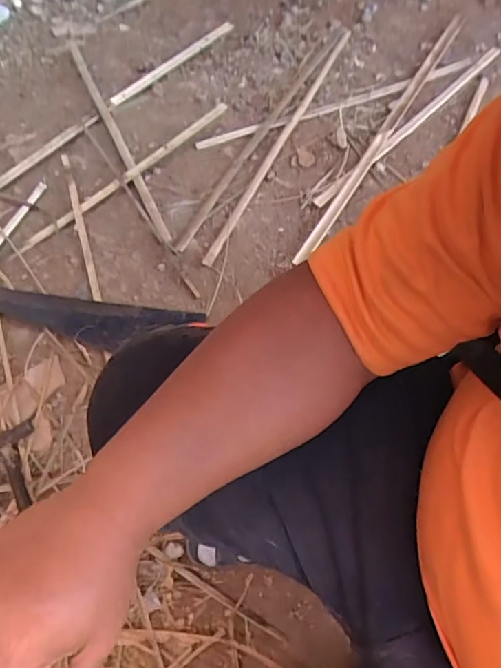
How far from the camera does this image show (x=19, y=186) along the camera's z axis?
114.7cm

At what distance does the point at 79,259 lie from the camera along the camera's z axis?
102.0cm

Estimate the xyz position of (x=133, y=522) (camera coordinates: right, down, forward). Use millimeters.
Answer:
(-70, 112, 311)

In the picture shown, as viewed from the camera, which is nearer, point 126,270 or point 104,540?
point 104,540

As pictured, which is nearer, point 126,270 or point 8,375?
point 8,375

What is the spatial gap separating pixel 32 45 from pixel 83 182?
0.750 meters

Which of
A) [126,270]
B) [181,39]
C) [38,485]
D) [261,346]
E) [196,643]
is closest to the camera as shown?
[261,346]

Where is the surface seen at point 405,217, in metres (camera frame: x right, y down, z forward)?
(0.097, -0.073, 0.328)

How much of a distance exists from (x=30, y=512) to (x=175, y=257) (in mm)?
719

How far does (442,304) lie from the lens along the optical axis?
319 millimetres

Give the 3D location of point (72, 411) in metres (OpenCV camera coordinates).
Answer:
(-0.296, 0.129, 0.870)

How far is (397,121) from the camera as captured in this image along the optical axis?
109.3cm

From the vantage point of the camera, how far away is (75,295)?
39.00 inches

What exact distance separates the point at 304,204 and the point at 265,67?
0.435 m

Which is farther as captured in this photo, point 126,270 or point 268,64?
point 268,64

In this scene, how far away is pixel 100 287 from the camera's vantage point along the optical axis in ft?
3.281

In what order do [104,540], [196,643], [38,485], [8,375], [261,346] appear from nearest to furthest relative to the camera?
1. [104,540]
2. [261,346]
3. [196,643]
4. [38,485]
5. [8,375]

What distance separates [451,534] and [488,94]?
1.074 m

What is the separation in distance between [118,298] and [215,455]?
70.6 centimetres

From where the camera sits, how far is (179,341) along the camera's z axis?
1.449 feet

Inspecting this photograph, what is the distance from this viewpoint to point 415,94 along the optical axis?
1.136 m

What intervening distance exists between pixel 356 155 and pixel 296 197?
16.4cm

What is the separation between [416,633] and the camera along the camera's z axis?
1.252 ft
